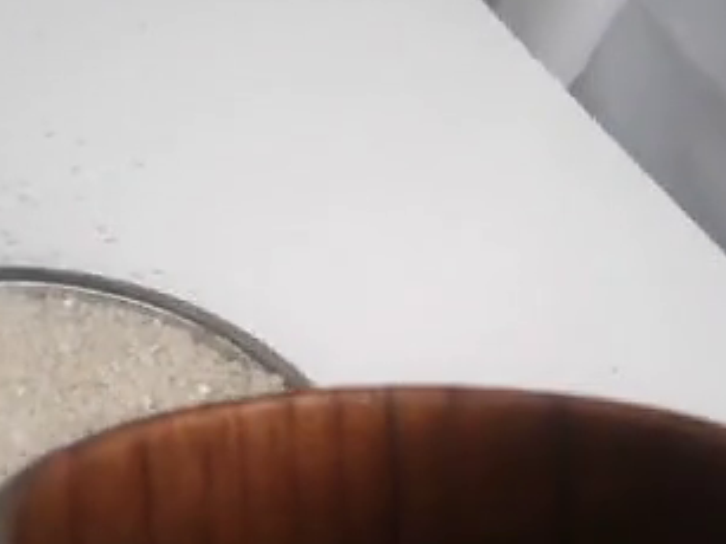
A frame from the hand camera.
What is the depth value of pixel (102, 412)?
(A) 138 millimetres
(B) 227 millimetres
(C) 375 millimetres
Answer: (C)
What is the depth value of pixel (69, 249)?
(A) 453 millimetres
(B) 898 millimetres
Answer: (A)
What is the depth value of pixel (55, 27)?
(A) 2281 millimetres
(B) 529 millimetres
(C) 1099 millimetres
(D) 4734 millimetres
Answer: (B)
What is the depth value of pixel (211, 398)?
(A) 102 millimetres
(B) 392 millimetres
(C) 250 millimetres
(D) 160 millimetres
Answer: (B)
